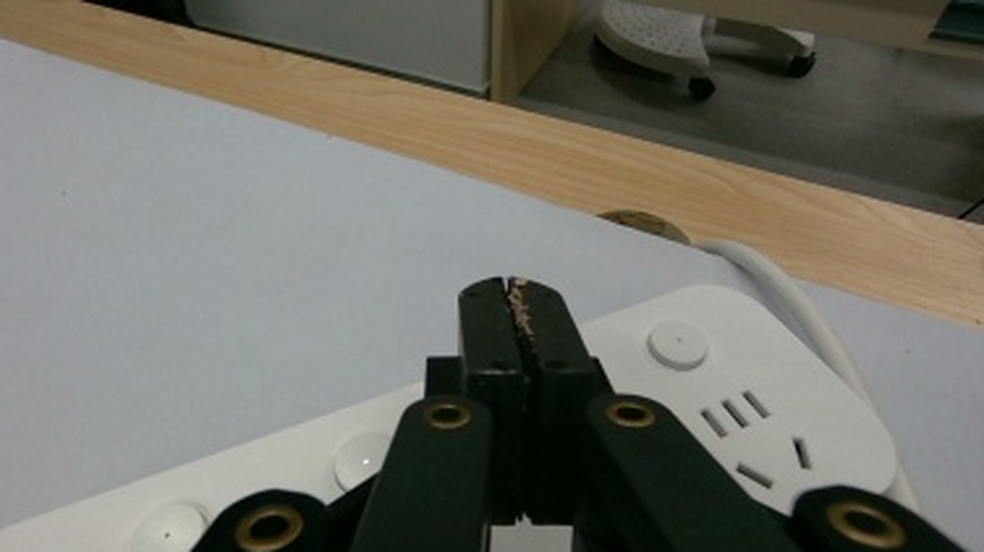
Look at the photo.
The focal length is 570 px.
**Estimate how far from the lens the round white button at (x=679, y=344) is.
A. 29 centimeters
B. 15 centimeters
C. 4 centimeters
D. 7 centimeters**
B. 15 centimeters

